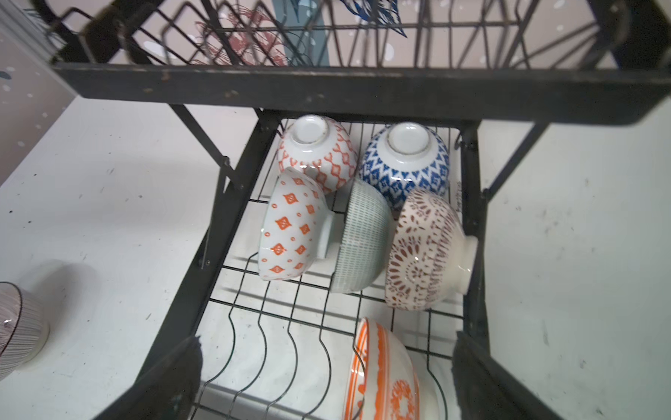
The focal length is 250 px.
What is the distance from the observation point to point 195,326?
0.259m

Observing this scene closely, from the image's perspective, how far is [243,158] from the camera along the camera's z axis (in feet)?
1.044

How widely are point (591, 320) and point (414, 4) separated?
1.473 feet

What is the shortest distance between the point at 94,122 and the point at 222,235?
1.579 feet

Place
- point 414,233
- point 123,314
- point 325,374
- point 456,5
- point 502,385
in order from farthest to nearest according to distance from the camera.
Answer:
point 456,5 → point 123,314 → point 325,374 → point 414,233 → point 502,385

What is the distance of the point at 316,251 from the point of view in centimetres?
23.7

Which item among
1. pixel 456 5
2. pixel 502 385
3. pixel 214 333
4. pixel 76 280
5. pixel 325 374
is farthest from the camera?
pixel 456 5

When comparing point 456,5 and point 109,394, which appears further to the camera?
point 456,5

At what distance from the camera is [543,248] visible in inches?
11.77

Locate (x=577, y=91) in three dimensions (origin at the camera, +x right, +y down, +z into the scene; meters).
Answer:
(0.082, -0.037, 0.087)

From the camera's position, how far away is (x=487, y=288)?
28.7cm

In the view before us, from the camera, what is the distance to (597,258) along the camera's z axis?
11.33 inches

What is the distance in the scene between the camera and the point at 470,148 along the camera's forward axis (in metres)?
0.301

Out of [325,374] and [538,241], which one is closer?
[325,374]

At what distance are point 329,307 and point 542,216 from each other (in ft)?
0.912

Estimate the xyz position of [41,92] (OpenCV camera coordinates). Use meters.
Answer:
(-0.673, -0.250, 0.545)

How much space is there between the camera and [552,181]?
1.095ft

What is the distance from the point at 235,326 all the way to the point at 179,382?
0.239 m

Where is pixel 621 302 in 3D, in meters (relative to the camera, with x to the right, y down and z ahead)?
(0.291, 0.088, 0.267)

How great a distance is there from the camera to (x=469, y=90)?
0.094m

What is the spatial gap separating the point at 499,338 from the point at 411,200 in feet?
0.571

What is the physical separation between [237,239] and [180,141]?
0.785ft

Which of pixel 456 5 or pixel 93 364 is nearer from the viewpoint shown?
pixel 93 364
